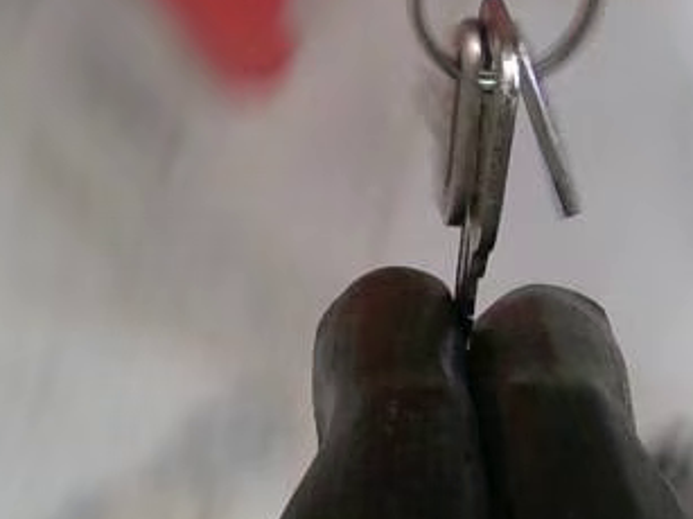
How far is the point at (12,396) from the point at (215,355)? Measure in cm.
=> Around 16.3 centimeters.
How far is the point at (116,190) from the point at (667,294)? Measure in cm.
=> Around 41.0 centimeters.
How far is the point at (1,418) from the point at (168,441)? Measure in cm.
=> Around 13.4 centimeters.
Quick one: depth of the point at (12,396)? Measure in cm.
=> Around 70.2 centimeters.
